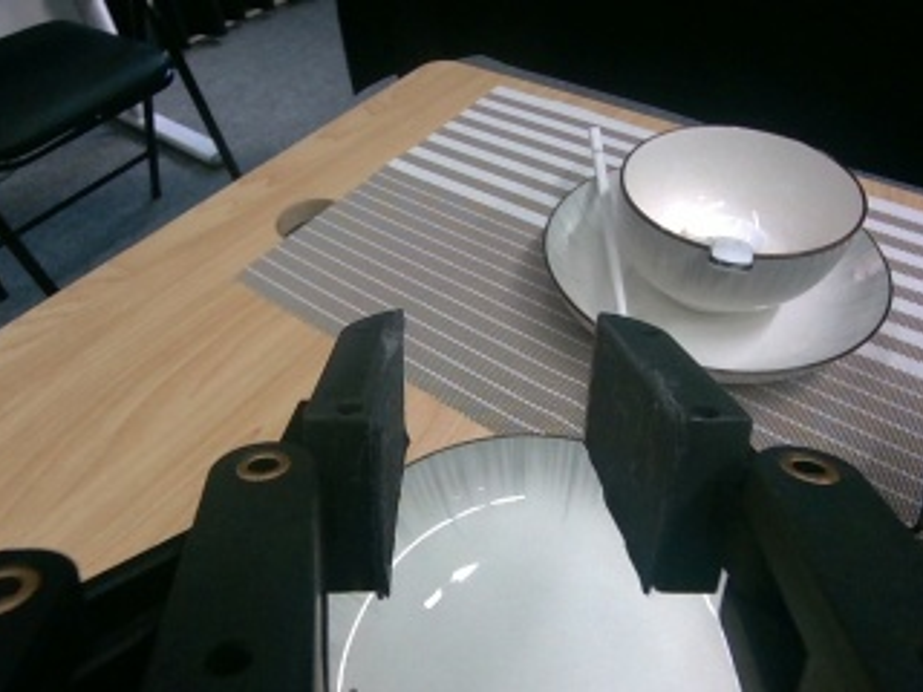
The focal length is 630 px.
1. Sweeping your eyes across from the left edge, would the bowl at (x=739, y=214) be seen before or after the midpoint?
after
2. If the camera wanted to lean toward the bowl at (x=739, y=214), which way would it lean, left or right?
right
